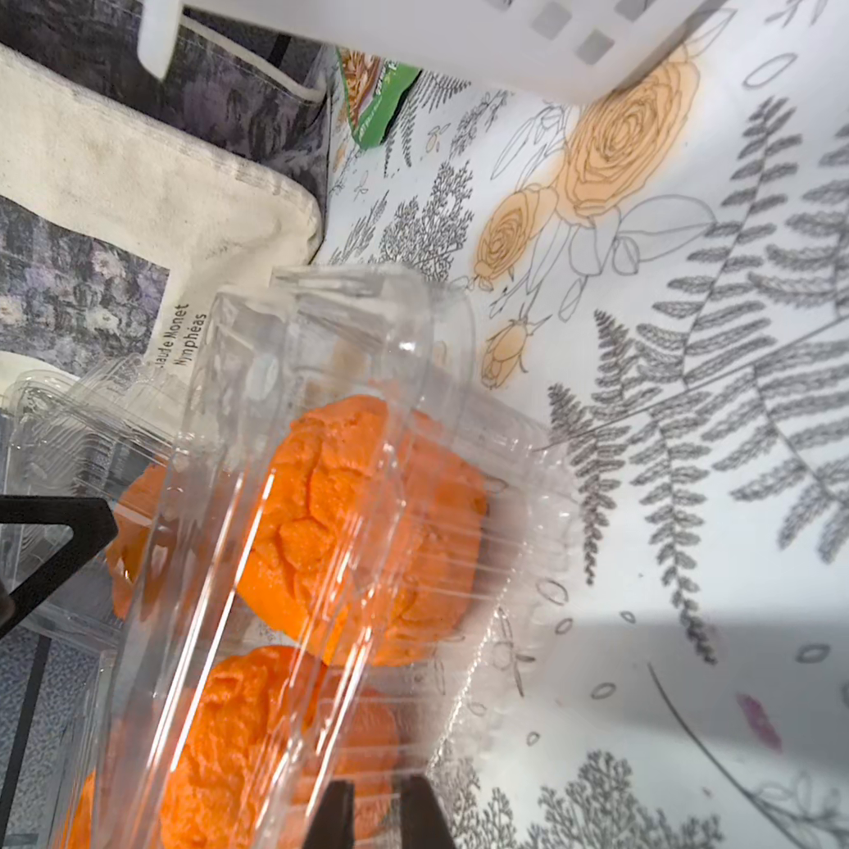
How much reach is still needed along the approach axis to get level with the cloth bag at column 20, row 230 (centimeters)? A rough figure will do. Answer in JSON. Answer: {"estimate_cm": 33}
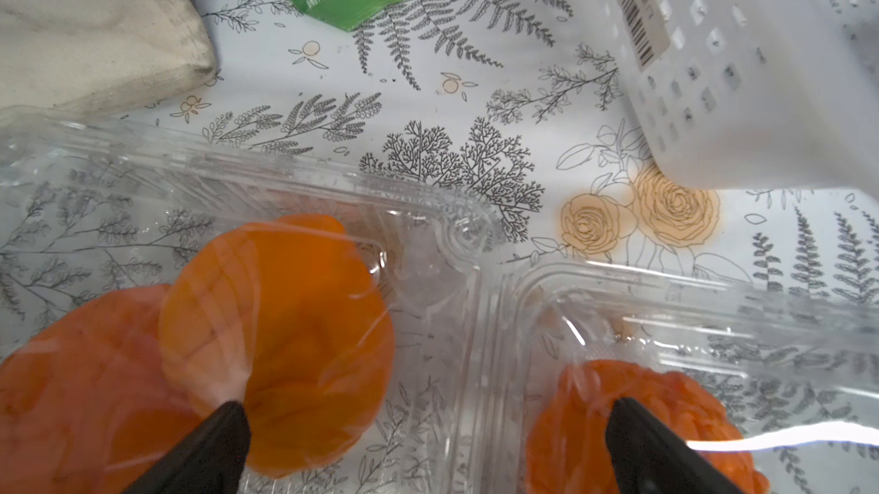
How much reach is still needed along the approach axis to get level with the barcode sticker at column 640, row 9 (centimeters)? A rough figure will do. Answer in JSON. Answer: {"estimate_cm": 9}
